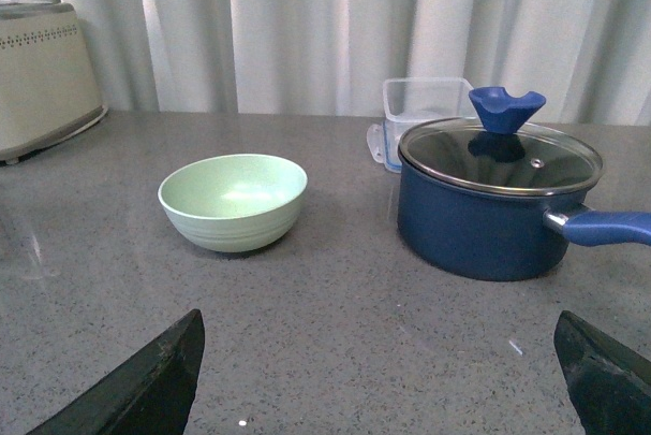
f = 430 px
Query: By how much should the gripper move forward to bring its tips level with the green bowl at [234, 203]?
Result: 0.326 m
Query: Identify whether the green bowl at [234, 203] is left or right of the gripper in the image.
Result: left
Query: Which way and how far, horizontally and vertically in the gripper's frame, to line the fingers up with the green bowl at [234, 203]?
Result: left by 0.117 m, down by 0.136 m
